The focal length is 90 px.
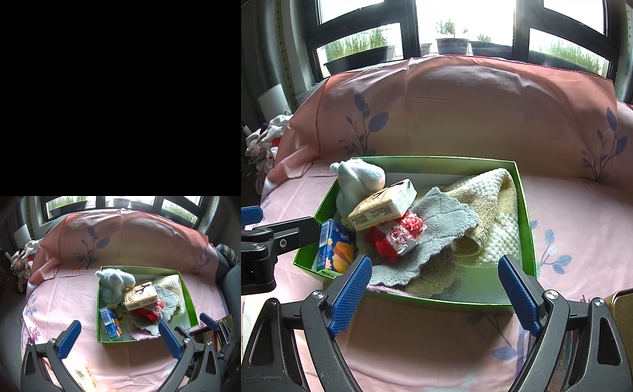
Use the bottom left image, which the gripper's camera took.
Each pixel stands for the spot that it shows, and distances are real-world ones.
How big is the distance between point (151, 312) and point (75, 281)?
0.874ft

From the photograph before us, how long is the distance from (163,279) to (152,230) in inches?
8.53

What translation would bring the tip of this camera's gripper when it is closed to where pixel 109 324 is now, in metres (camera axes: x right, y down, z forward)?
(-0.026, 0.030, 0.060)

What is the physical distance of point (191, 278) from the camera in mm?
381

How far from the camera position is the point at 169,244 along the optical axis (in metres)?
0.33

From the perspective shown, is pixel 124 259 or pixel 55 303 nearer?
pixel 55 303

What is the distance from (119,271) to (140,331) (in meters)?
0.15

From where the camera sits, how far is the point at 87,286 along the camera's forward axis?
0.30 meters

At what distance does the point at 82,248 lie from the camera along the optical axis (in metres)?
0.33

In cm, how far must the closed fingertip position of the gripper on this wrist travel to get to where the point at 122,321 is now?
11.2

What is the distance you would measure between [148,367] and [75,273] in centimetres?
39.6

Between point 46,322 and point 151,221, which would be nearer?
point 46,322

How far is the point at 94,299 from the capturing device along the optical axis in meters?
0.28

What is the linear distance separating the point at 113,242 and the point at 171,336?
360 mm

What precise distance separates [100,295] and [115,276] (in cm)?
7.0

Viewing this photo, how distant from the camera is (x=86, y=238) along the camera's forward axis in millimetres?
299

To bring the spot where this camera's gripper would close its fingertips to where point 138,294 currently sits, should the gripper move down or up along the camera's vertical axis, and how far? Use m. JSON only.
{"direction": "up", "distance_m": 0.036}

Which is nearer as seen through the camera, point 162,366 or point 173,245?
point 162,366

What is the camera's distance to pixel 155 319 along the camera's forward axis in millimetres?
186

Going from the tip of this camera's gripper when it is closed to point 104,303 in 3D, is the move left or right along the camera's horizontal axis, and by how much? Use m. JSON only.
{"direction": "left", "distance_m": 0.042}

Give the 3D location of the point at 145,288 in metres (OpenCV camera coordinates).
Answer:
(0.055, -0.013, 0.201)

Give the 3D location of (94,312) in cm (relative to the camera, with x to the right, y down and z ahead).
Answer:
(-7.5, 5.2, 25.5)

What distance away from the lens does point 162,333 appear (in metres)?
0.09

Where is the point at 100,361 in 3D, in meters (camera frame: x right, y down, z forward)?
(-0.051, 0.171, 0.188)

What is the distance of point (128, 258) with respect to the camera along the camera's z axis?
1.233 ft

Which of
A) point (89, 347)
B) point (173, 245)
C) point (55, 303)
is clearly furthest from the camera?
point (173, 245)

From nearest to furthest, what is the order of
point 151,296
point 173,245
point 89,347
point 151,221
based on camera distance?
point 151,296 < point 89,347 < point 151,221 < point 173,245
